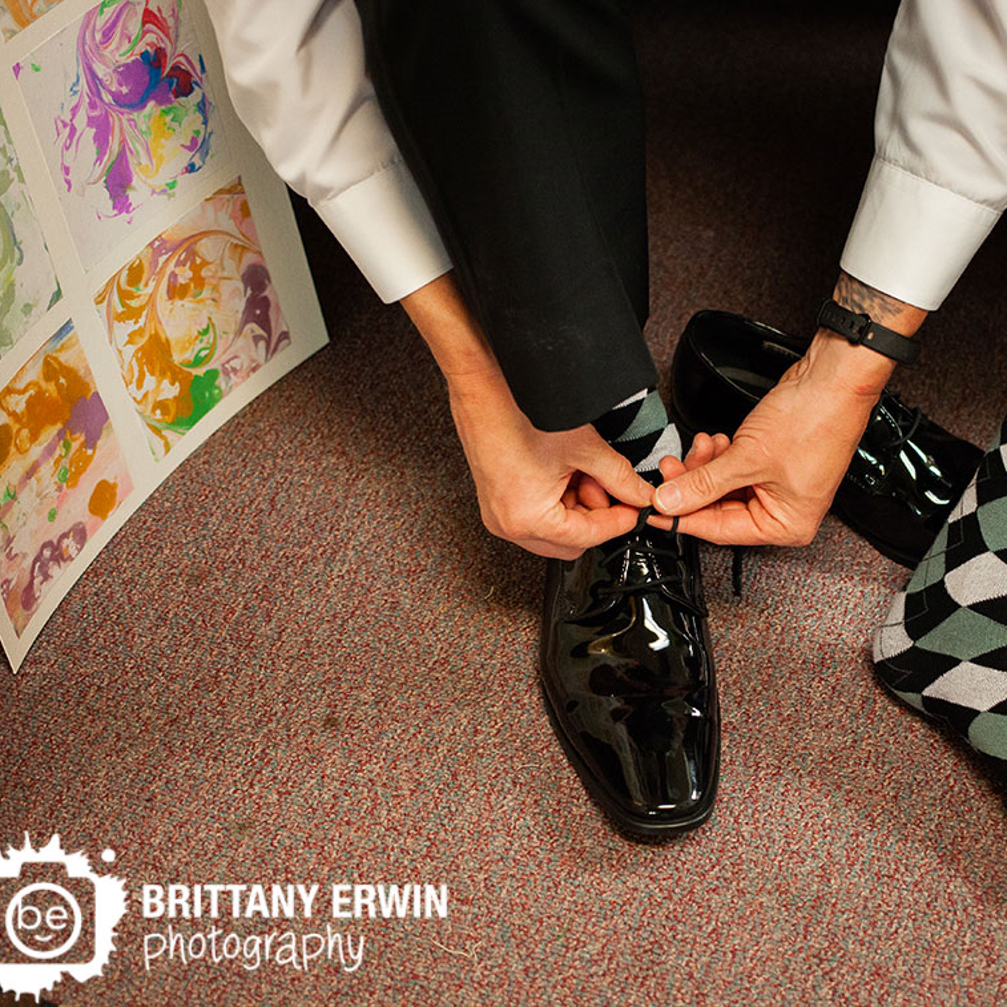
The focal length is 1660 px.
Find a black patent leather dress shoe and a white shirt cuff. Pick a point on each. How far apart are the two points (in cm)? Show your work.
Black patent leather dress shoe: pixel (633, 679), depth: about 99.3 cm
White shirt cuff: pixel (913, 236), depth: about 92.7 cm
Difference in the image plane: about 29.9 cm
Depth difference = 99.3 - 92.7 = 6.6 cm
Total distance = sqrt(difference in the image plane^2 + depth difference^2) = sqrt(29.9^2 + 6.6^2) = 30.6 cm
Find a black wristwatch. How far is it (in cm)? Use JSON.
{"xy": [866, 331], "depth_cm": 95.2}
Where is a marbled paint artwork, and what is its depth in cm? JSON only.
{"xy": [41, 472], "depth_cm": 103.0}
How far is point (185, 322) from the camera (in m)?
1.135
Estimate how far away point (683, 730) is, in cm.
97.1
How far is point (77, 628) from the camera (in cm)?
106.1
